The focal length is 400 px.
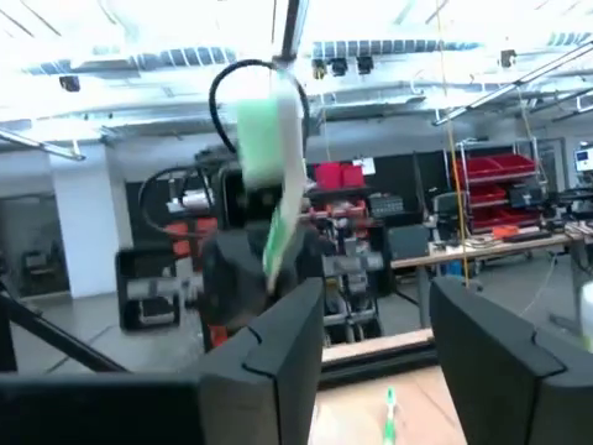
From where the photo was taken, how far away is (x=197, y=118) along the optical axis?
499.5 centimetres

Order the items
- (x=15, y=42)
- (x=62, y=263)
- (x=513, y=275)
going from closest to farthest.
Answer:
(x=15, y=42) → (x=513, y=275) → (x=62, y=263)

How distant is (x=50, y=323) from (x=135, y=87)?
14.932ft

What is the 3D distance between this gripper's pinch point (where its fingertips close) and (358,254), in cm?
221.2

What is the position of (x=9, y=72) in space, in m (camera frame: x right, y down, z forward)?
(-2.638, -1.389, 3.966)

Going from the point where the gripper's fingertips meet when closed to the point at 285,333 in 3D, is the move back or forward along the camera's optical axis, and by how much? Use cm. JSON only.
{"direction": "back", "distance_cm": 3.5}

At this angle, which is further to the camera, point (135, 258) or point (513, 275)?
point (513, 275)

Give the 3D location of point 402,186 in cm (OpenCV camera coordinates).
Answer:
(137.6, -47.2, 504.9)

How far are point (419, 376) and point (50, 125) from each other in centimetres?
544.0

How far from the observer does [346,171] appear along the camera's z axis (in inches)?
93.13

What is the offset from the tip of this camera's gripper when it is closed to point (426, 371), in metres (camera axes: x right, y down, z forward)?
(0.201, 0.236, 0.551)

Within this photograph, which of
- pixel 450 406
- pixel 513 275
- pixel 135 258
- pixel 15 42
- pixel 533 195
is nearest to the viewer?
pixel 135 258

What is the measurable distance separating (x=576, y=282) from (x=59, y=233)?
17.699ft

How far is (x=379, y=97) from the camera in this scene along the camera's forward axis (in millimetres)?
4949

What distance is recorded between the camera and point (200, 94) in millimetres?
4772

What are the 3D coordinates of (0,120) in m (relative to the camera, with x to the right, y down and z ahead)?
(-3.155, -1.095, 4.612)

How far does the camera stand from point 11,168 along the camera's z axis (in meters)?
5.055

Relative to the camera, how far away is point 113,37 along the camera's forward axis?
3.932 m

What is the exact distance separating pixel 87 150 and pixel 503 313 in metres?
5.687

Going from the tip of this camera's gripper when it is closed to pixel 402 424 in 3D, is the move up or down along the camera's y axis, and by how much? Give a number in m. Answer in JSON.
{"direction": "down", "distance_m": 0.252}

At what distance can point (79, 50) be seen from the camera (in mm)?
3921

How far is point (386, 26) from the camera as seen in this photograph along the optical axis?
414.2cm

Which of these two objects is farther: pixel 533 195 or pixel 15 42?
pixel 533 195

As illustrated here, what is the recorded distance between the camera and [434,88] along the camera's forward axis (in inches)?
193.16

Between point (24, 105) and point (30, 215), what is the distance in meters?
1.299

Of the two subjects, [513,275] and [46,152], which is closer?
[513,275]

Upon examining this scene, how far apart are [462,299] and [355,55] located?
467.6 centimetres
